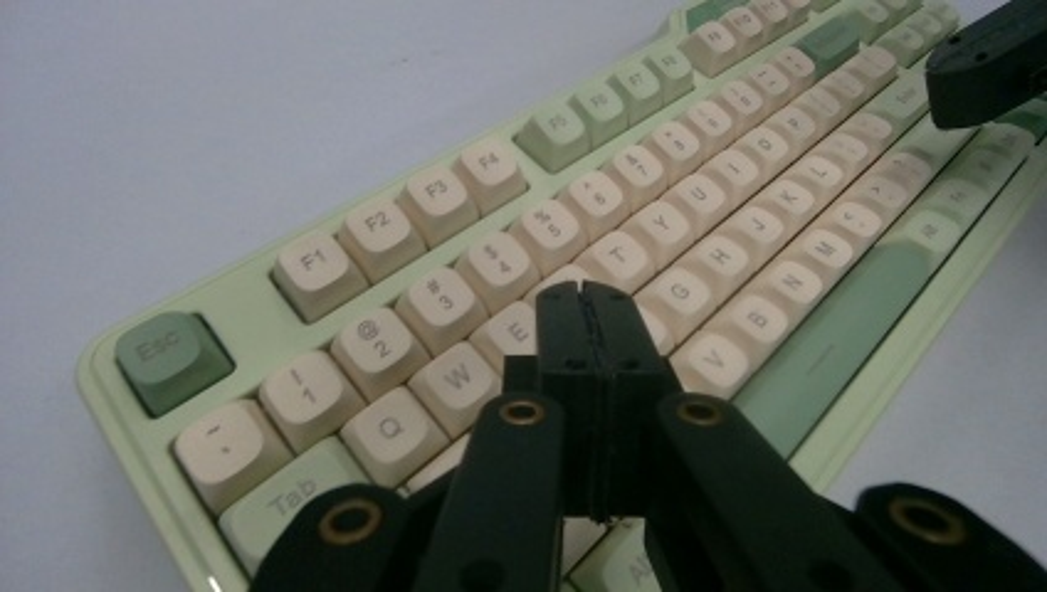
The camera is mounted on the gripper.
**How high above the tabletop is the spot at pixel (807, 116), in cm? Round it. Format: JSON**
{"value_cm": 3}

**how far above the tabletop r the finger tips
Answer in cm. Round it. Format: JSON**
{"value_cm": 5}

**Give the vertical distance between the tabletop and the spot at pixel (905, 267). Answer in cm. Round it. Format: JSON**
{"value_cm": 3}

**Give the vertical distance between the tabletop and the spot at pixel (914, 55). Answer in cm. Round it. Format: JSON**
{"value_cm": 3}

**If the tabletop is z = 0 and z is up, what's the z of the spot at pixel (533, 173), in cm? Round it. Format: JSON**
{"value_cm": 3}

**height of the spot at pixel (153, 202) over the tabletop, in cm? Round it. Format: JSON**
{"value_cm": 0}

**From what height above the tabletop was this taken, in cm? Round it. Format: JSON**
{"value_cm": 15}

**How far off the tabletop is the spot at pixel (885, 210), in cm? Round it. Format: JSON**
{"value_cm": 3}

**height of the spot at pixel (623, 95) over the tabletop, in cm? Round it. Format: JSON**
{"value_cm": 4}

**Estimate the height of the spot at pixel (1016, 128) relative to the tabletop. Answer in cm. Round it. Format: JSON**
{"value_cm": 3}

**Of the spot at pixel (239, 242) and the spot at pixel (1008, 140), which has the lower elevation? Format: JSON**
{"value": "spot at pixel (239, 242)"}

